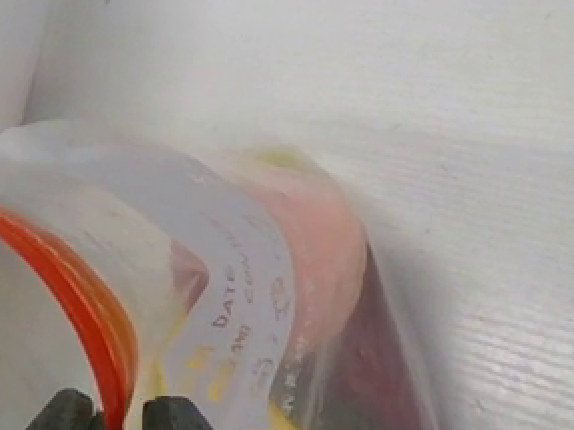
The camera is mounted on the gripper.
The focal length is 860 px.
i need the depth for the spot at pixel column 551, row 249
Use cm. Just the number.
36.4
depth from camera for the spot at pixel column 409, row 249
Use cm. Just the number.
38.2
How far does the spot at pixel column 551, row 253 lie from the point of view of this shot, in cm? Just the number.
36.4
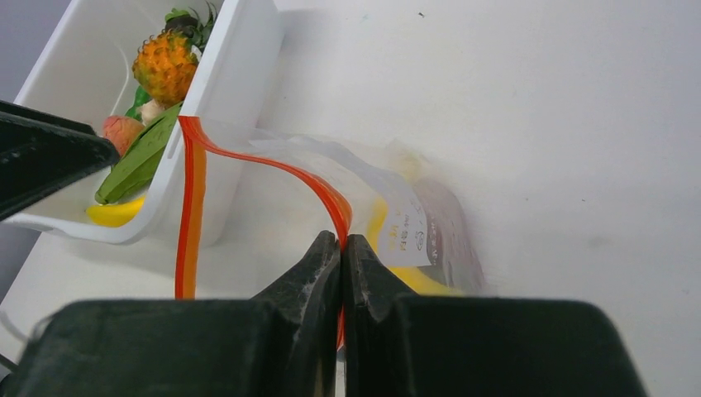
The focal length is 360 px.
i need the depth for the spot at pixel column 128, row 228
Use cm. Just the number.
32.8
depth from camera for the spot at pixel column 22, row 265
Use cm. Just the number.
58.9
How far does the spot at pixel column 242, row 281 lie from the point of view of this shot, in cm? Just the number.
43.7
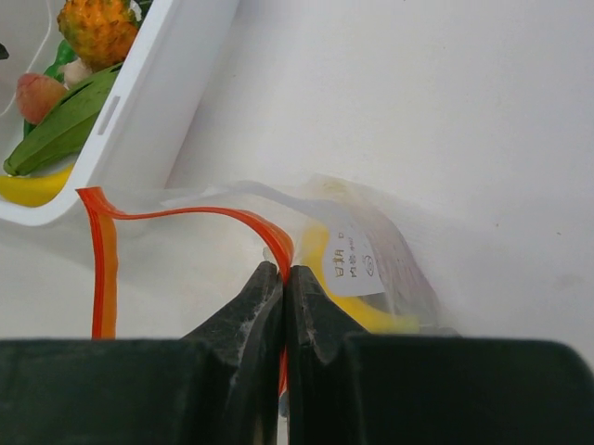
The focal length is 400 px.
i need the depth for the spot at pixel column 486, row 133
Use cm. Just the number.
40.7
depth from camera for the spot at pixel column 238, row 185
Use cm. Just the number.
45.3
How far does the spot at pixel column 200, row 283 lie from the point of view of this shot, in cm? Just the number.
42.8
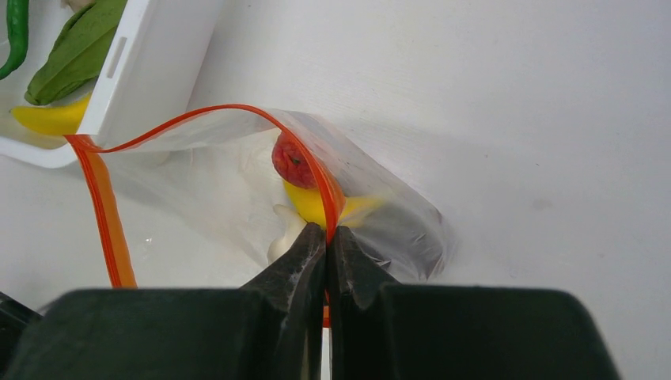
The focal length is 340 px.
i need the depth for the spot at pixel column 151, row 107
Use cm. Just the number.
35.3
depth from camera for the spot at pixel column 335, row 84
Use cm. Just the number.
40.9
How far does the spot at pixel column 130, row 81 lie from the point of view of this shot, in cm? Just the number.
30.7
